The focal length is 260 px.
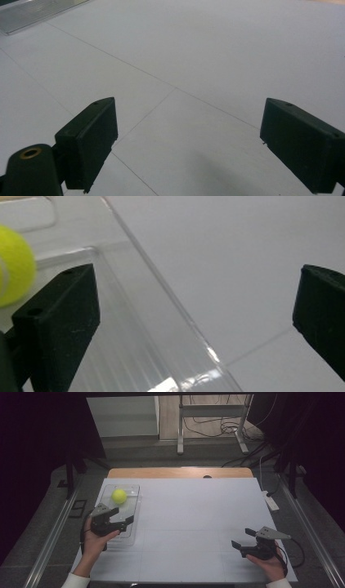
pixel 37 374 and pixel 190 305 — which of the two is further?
pixel 190 305

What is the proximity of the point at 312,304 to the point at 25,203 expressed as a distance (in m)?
0.344

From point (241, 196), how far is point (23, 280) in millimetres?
339

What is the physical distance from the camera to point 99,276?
25.8 centimetres

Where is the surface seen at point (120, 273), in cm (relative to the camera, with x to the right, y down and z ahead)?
(-5.3, -2.1, 26.4)

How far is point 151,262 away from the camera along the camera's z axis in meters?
0.282

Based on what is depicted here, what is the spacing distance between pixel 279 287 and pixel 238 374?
0.125 m

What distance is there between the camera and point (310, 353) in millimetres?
234

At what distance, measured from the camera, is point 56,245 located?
0.279 meters

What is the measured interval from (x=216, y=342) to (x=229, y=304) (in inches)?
1.94

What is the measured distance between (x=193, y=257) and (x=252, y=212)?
0.150 metres

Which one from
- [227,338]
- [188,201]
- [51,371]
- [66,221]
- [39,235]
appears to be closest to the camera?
[51,371]

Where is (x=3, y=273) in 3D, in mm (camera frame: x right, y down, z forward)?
(-119, -15, 185)

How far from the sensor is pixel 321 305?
0.088m

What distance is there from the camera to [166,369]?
0.202m

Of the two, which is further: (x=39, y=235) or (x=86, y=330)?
(x=39, y=235)

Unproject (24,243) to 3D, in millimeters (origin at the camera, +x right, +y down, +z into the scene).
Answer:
(-112, -38, 200)

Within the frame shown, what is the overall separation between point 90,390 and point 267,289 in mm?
204

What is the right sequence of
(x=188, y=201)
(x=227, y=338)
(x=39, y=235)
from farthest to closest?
(x=188, y=201) → (x=39, y=235) → (x=227, y=338)

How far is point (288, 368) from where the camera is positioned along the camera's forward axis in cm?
22.0

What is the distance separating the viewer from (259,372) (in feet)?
0.701

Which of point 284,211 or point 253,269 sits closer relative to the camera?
point 253,269

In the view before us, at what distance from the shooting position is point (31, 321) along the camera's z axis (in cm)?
6.9
